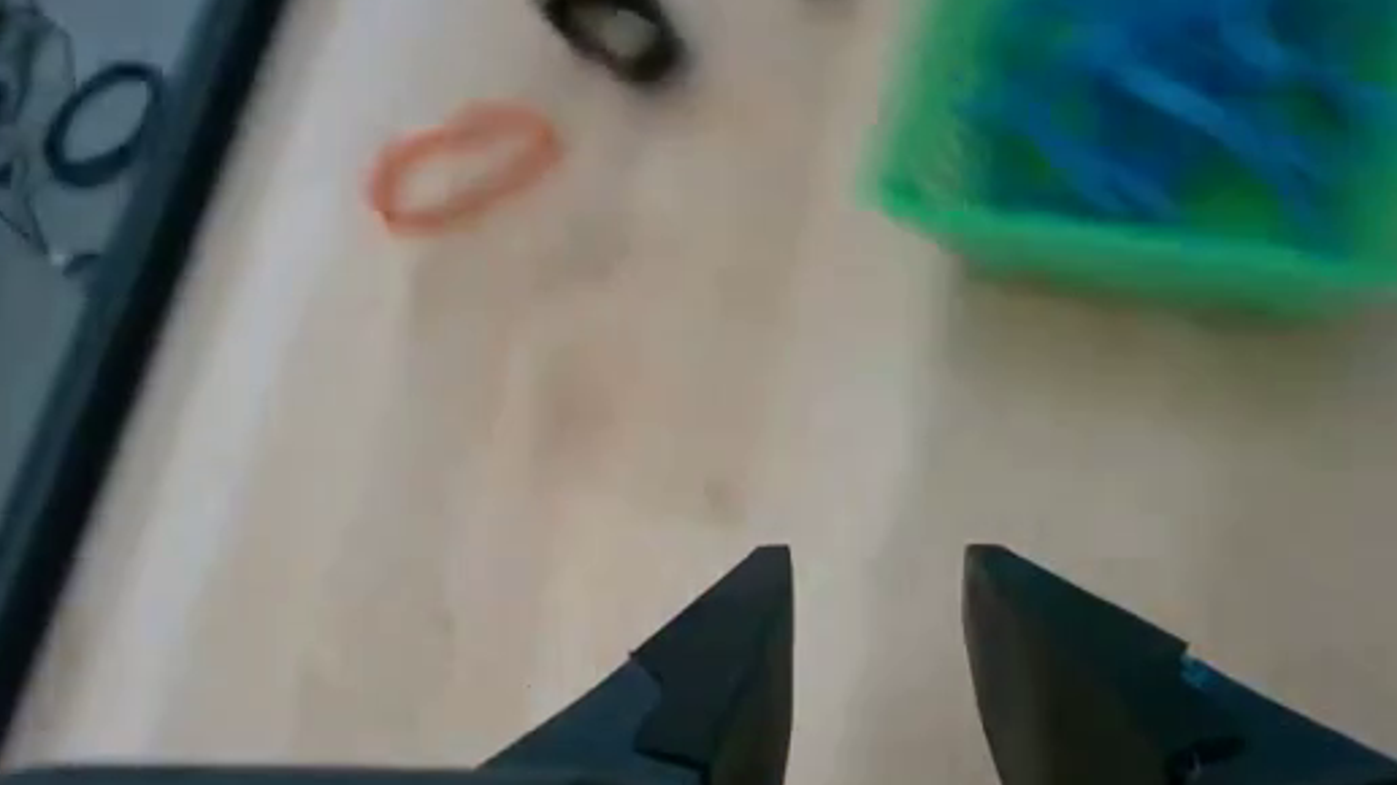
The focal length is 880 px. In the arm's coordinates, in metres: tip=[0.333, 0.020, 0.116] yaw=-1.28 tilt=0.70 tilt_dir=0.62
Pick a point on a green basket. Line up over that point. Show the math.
Green basket: pixel (1219, 261)
Where the gripper would land: (966, 662)
Offset right in the image ≈ 0.059 m
Offset up in the image ≈ 0.073 m
Image right, in the arm's axes = (cos(yaw), sin(yaw)) = (cos(-1.28), sin(-1.28)) = (0.287, -0.958)
Image up, in the arm's axes = (-sin(yaw), cos(yaw)) = (0.958, 0.287)
Move = offset right · image right + offset up · image up = 0.059 · (0.287, -0.958) + 0.073 · (0.958, 0.287) = (0.087, -0.036) m
Target = tip + move = (0.333, 0.020) + (0.087, -0.036) = (0.420, -0.016) m
Length of the move = √(0.087² + (-0.036)²) = 0.094 m
Lined up already (within 0.02 m)? 0.094 ≥ 0.02, so no
